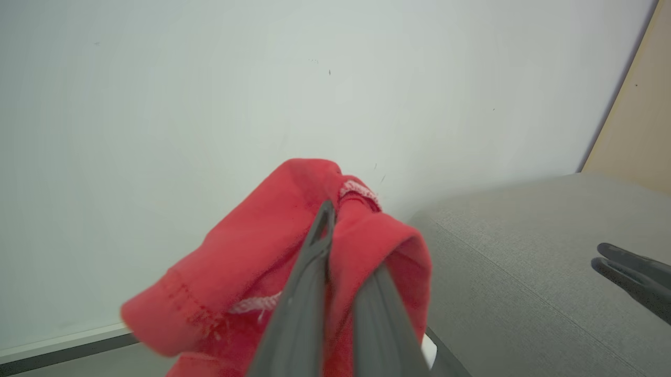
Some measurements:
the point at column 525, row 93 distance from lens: 80.8 centimeters.
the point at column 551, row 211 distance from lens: 57.8 centimeters.
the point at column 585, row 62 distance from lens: 90.4 centimeters.
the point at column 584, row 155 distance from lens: 123.2 centimeters.
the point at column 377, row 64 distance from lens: 54.1 centimeters.
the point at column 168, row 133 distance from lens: 42.0 centimeters.
